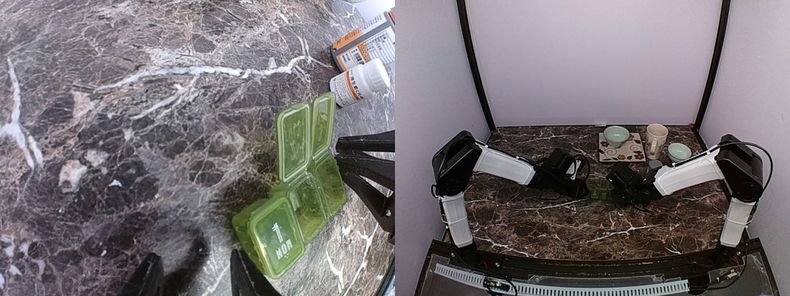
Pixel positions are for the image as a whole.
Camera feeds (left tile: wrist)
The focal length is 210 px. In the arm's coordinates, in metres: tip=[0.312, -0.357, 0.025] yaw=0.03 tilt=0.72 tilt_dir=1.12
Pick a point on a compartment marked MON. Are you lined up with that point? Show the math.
Compartment marked MON: at (276, 236)
Where the gripper would land if lowered straight down: (189, 255)
Offset right in the image ≈ 0.038 m
Offset up in the image ≈ 0.010 m
Image right, in the arm's axes = (cos(yaw), sin(yaw)) = (cos(0.03), sin(0.03)) = (1.000, 0.030)
Image up, in the arm's axes = (-sin(yaw), cos(yaw)) = (-0.030, 1.000)
Move = offset right × image right + offset up × image up = 0.038 × (1.000, 0.030) + 0.010 × (-0.030, 1.000) = (0.038, 0.011) m
New position = tip + move = (0.312, -0.357) + (0.038, 0.011) = (0.350, -0.346) m
Distance to move = √(0.038² + 0.011²) = 0.040 m
Lined up (within 0.02 m)? 0.040 ≥ 0.02, so no
